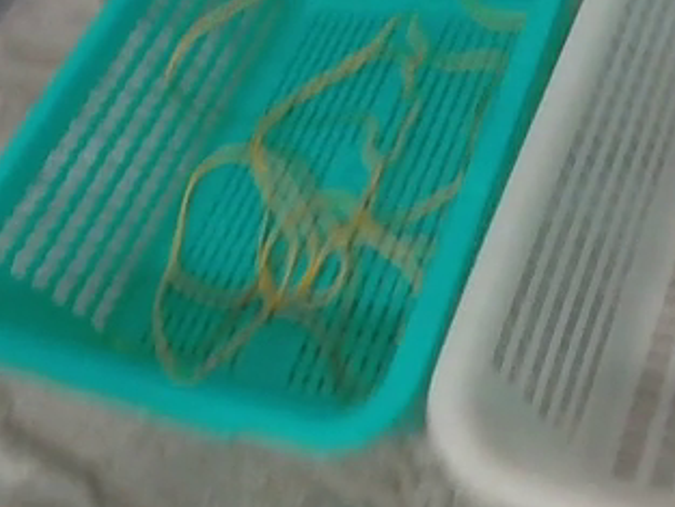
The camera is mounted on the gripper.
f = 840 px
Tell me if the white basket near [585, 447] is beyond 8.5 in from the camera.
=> Yep.
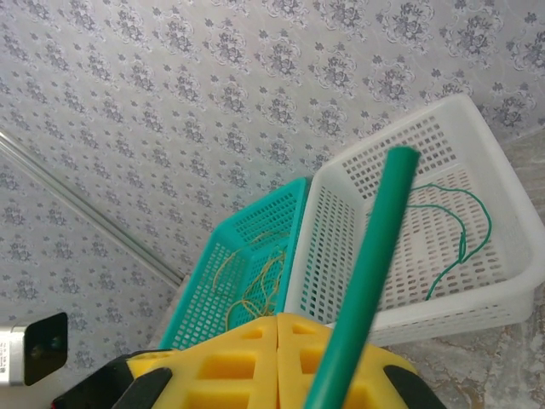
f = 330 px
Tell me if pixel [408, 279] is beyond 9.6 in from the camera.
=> Yep.
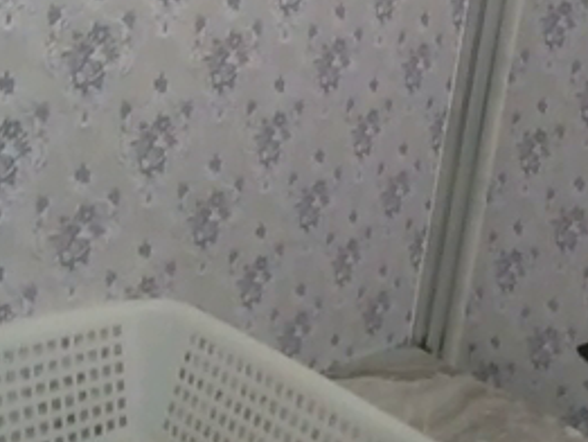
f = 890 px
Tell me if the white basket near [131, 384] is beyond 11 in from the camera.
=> Yep.
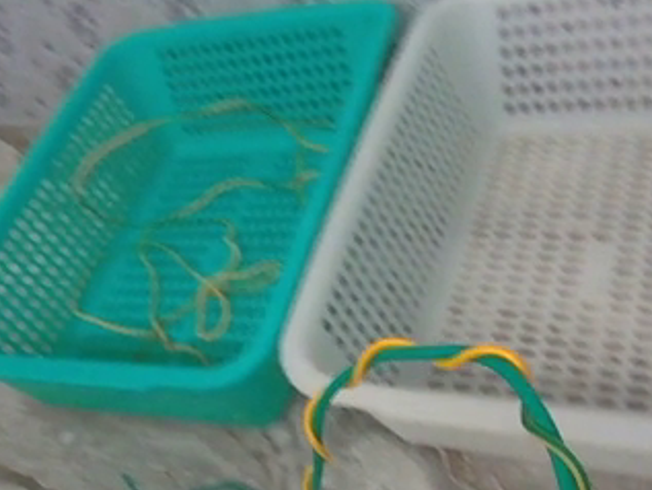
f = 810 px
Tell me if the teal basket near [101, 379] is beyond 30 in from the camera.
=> Nope.
